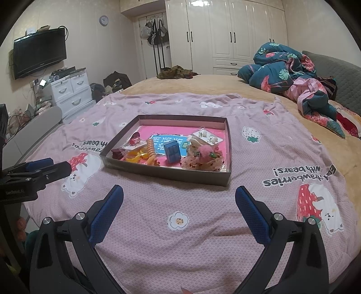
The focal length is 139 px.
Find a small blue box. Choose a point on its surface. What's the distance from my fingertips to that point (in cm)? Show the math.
Where the fingertips would meet: pixel (180, 186), depth ≈ 12.9 cm
Small blue box: pixel (172, 151), depth ≈ 30.5 cm
Ahead = object depth − fingertip depth = 30.5 − 12.9 = 17.6 cm
Right of the fingertips ≈ -1.7 cm
Down from the fingertips ≈ -3.1 cm
Distance = √(ahead² + right² + down²) = √(17.6² + (-1.7)² + (-3.1)²) = 18.0 cm
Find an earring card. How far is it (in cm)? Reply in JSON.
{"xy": [207, 137], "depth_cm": 31.4}
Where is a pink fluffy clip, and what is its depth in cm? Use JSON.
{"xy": [204, 152], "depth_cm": 25.7}
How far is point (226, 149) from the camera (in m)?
0.33
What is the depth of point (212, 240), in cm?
16.7
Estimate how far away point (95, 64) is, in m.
1.68
